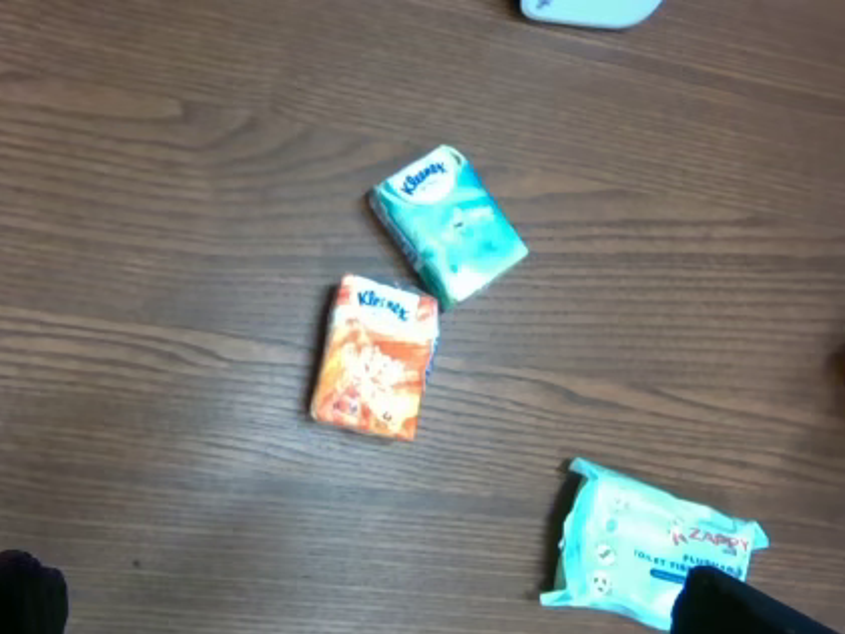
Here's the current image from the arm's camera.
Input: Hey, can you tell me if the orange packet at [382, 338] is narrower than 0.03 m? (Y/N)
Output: N.
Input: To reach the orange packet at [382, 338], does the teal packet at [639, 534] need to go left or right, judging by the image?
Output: Left.
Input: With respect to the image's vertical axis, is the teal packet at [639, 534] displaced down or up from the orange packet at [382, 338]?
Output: Down.
